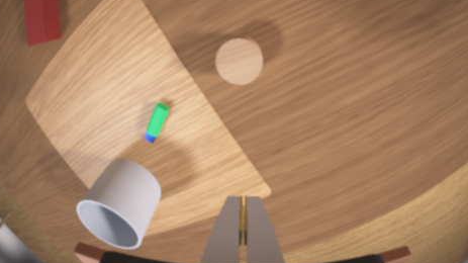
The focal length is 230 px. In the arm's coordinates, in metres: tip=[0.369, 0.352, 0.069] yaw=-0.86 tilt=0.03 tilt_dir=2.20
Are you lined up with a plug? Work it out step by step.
Plug: pixel (156, 121)
Where the gripper would land: (248, 104)
Error right in the image ~ -0.096 m
Error up in the image ~ -0.018 m
Image right, in the arm's axes = (cos(yaw), sin(yaw)) = (cos(-0.86), sin(-0.86)) = (0.652, -0.758)
Image up, in the arm's axes = (-sin(yaw), cos(yaw)) = (0.758, 0.652)
Move = error right * image right + error up * image up = -0.096 * (0.652, -0.758) + (-0.018) * (0.758, 0.652) = (-0.076, 0.061) m
Target = tip + move = (0.369, 0.352) + (-0.076, 0.061) = (0.293, 0.413) m
Length of the move = sqrt((-0.076)**2 + 0.061**2) = 0.097 m
Lined up (within 0.02 m)? 0.097 >= 0.02, so no
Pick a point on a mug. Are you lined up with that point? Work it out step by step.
Mug: pixel (123, 197)
Where the gripper would land: (248, 104)
Error right in the image ~ -0.132 m
Error up in the image ~ -0.089 m
Image right, in the arm's axes = (cos(yaw), sin(yaw)) = (cos(-0.86), sin(-0.86)) = (0.652, -0.758)
Image up, in the arm's axes = (-sin(yaw), cos(yaw)) = (0.758, 0.652)
Move = error right * image right + error up * image up = -0.132 * (0.652, -0.758) + (-0.089) * (0.758, 0.652) = (-0.154, 0.042) m
Target = tip + move = (0.369, 0.352) + (-0.154, 0.042) = (0.215, 0.394) m
Length of the move = sqrt((-0.154)**2 + 0.042**2) = 0.160 m
Lined up (within 0.02 m)? 0.160 >= 0.02, so no
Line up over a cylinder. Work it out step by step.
Cylinder: pixel (240, 60)
Where the gripper would land: (248, 104)
Error right in the image ~ -0.007 m
Error up in the image ~ 0.051 m
Image right, in the arm's axes = (cos(yaw), sin(yaw)) = (cos(-0.86), sin(-0.86)) = (0.652, -0.758)
Image up, in the arm's axes = (-sin(yaw), cos(yaw)) = (0.758, 0.652)
Move = error right * image right + error up * image up = -0.007 * (0.652, -0.758) + 0.051 * (0.758, 0.652) = (0.034, 0.039) m
Target = tip + move = (0.369, 0.352) + (0.034, 0.039) = (0.403, 0.391) m
Length of the move = sqrt(0.034**2 + 0.039**2) = 0.052 m
Lined up before the move (within 0.02 m)? 0.052 >= 0.02, so no
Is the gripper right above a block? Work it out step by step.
Block: pixel (41, 2)
Where the gripper would land: (248, 104)
Error right in the image ~ -0.222 m
Error up in the image ~ 0.125 m
Image right, in the arm's axes = (cos(yaw), sin(yaw)) = (cos(-0.86), sin(-0.86)) = (0.652, -0.758)
Image up, in the arm's axes = (-sin(yaw), cos(yaw)) = (0.758, 0.652)
Move = error right * image right + error up * image up = -0.222 * (0.652, -0.758) + 0.125 * (0.758, 0.652) = (-0.050, 0.250) m
Target = tip + move = (0.369, 0.352) + (-0.050, 0.250) = (0.319, 0.602) m
Length of the move = sqrt((-0.050)**2 + 0.250**2) = 0.255 m
Lined up (within 0.02 m)? 0.255 >= 0.02, so no
